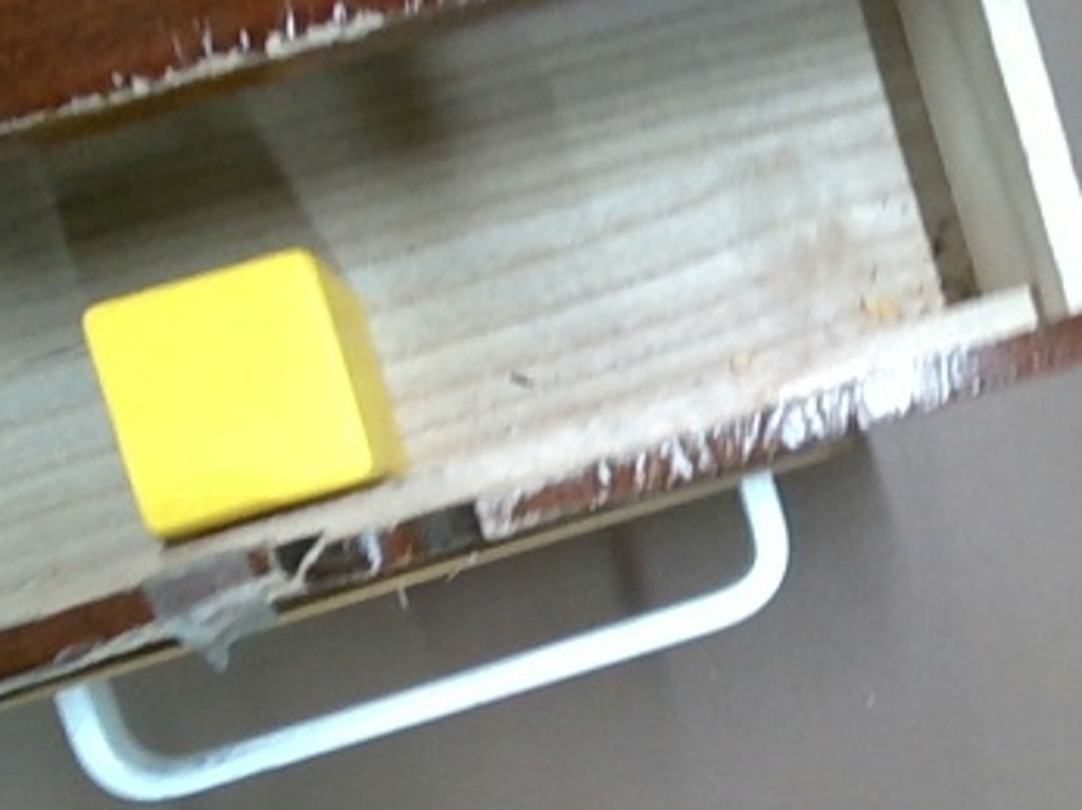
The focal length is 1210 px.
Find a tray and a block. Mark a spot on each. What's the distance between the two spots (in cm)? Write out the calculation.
Tray: pixel (634, 225), depth ≈ 30.9 cm
Block: pixel (247, 390), depth ≈ 25.4 cm
Gap in the image plane ≈ 9.3 cm
Depth gap = 30.9 − 25.4 = 5.5 cm
Total distance = √(gap in the image plane² + depth gap²) = √(9.3² + 5.5²) = 10.8 cm
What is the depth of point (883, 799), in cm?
43.3
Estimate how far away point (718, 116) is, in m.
0.309
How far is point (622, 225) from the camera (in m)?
0.309
